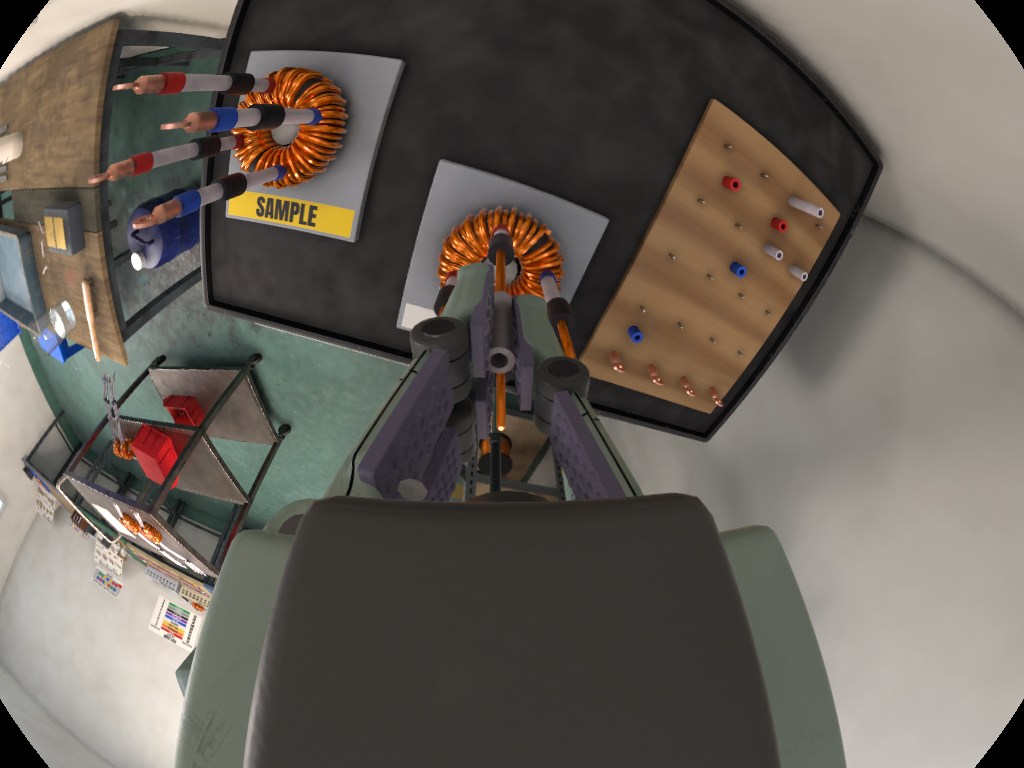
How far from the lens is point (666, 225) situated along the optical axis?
28.4 centimetres

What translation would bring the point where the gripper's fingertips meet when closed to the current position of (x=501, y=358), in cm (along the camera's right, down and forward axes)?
(0.0, 0.9, -0.7)

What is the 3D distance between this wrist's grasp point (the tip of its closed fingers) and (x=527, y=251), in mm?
154

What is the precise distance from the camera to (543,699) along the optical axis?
1.3 cm

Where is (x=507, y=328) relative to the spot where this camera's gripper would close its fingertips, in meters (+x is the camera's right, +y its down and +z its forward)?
(0.002, -0.002, -0.005)

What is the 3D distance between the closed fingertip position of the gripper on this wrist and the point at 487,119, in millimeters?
220

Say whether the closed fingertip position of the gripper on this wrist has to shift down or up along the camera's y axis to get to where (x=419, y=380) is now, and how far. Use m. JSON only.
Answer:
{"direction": "down", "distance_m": 0.017}

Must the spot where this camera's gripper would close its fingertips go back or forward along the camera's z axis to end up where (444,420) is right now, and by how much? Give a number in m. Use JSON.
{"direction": "back", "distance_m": 0.046}

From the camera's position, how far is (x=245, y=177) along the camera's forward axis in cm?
15.8

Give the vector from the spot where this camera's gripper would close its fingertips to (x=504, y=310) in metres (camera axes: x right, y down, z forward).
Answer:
(0.000, -0.010, 0.004)

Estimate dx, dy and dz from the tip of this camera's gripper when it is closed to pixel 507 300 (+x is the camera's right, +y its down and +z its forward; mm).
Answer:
(1, -16, 13)

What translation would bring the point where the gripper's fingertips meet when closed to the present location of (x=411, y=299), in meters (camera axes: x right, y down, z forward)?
(-0.090, -0.061, 0.190)

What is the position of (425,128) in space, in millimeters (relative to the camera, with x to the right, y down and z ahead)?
(-70, -207, 237)

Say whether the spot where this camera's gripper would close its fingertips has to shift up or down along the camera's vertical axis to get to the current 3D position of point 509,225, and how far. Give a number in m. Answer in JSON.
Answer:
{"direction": "up", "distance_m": 0.096}

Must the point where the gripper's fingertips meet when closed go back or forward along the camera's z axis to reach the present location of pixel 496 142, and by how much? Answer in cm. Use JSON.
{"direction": "forward", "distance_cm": 11.6}

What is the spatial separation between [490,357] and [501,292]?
0.043 m

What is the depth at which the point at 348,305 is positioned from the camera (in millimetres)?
334

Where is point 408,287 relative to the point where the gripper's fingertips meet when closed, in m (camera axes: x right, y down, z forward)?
(-0.091, -0.070, 0.182)
